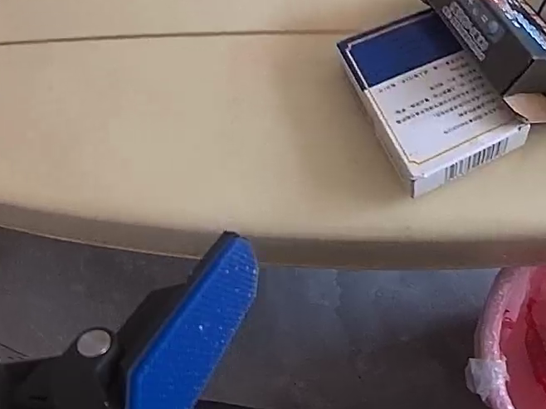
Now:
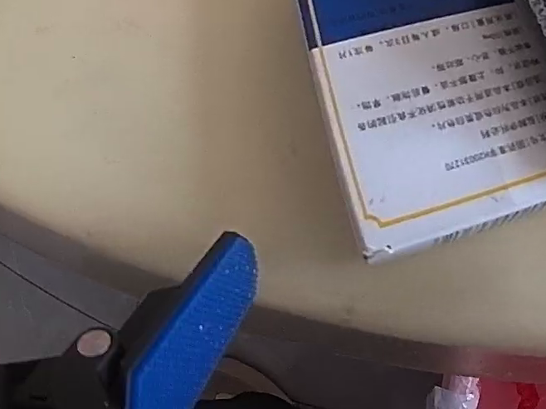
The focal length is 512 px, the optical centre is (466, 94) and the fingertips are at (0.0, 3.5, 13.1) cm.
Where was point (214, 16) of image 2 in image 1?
[294, 87]
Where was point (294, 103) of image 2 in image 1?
[353, 124]
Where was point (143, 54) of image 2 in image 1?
[252, 115]
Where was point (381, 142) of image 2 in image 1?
[409, 126]
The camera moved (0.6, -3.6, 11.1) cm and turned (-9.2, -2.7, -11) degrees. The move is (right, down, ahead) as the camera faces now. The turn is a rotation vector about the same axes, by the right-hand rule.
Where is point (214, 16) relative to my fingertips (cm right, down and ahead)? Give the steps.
In image 1: (294, 87)
Lens distortion: too large to triangulate
Estimated depth ~ 14.4 cm
Right of the camera ~ -7.8 cm
Down from the camera ~ -2.4 cm
Offset = (right, down, depth) - fingertips = (-7.8, -2.4, 14.4) - (0.0, 3.5, 13.1) = (-7.8, -5.9, 1.3) cm
Would closing now pinch that exact spot? no
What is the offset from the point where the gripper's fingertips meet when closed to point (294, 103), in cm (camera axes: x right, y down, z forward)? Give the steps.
In image 1: (353, 124)
Lens distortion: small
Corrected for the turn = (353, 124) rotated by (9.2, 2.7, 11) degrees = (382, 22)
Parallax in x = 382 - 294 = 88 px
Pixels from centre = 382 - 466 = -84 px
Depth = (focal length * move right - pixels from centre * move ahead) / parallax = (512 * 0.6 - (-84) * 11.1) / 88 = (307.2 - (-932.4)) / 88 = 1239.6 / 88 = 14.1 cm
Right of the camera ~ -4.9 cm
Down from the camera ~ 0.3 cm
Offset = (right, down, depth) - fingertips = (-4.9, 0.3, 14.1) - (0.0, 3.5, 13.1) = (-4.9, -3.2, 1.0) cm
Would closing now pinch that exact spot? no
